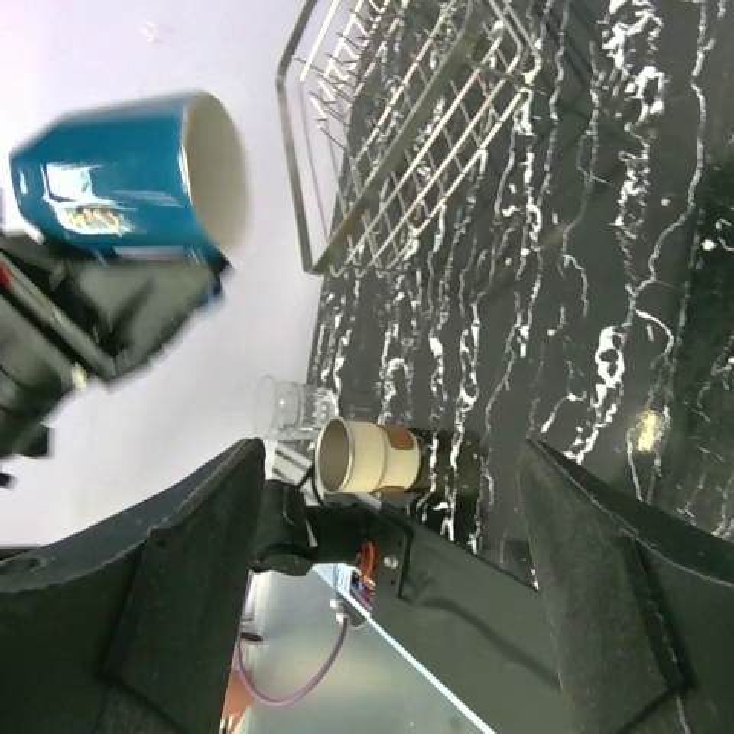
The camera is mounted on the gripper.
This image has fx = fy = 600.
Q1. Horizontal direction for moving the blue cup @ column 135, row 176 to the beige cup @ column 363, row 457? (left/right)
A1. right

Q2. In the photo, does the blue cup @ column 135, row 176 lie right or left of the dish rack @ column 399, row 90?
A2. left

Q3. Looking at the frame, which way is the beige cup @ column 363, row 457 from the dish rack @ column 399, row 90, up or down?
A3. down

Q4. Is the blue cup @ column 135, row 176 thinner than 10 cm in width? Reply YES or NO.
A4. YES

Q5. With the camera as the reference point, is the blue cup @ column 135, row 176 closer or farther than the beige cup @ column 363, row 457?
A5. closer

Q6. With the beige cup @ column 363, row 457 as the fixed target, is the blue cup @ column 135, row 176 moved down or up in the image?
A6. down

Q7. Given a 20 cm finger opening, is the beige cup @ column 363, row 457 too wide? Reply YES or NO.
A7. NO

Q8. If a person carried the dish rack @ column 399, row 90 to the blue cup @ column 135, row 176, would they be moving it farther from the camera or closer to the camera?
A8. closer

